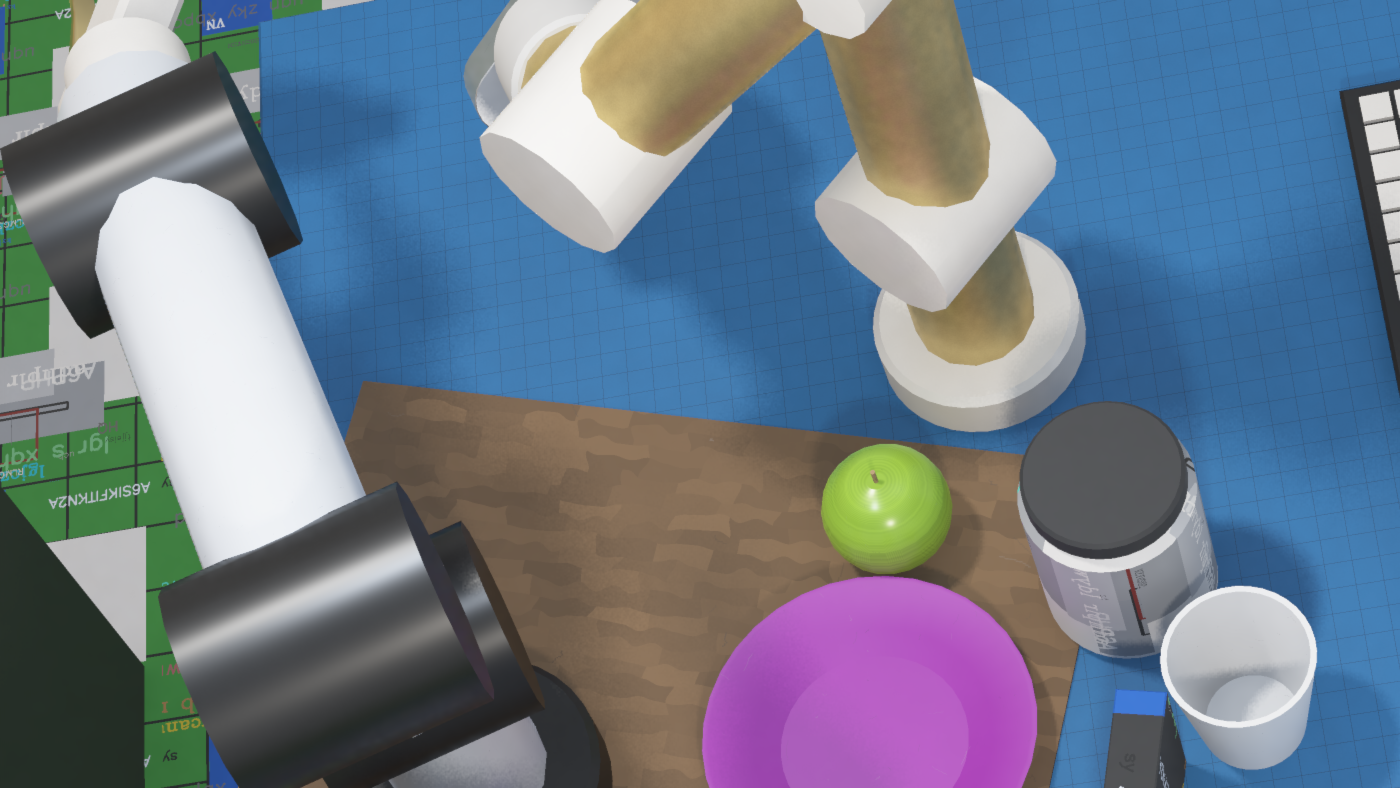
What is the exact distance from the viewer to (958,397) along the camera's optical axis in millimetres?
2082

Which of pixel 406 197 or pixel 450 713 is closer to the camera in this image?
pixel 450 713

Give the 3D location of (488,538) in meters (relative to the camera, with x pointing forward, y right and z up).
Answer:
(2.141, -0.115, -0.078)

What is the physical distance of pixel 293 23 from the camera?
2342 mm

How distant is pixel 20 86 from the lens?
3398 millimetres

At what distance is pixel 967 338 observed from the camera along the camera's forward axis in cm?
206.4

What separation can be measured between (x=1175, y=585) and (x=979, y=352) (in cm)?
18.5

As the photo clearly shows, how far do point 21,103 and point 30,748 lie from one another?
782mm

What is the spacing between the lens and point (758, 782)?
6.643ft

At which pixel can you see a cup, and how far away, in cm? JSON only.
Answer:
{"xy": [1242, 673], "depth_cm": 200.2}

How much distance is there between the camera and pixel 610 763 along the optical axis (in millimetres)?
2054

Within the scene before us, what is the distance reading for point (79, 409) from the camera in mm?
3223

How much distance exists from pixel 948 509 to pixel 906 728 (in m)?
0.12

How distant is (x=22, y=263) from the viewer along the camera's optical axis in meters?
3.31

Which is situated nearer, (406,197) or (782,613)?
(782,613)

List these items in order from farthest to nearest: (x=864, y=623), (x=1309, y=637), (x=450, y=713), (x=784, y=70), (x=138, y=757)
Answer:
1. (x=138, y=757)
2. (x=784, y=70)
3. (x=864, y=623)
4. (x=1309, y=637)
5. (x=450, y=713)

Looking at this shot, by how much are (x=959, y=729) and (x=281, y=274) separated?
0.50 m

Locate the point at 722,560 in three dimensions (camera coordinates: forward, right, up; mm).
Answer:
(2104, 12, -89)
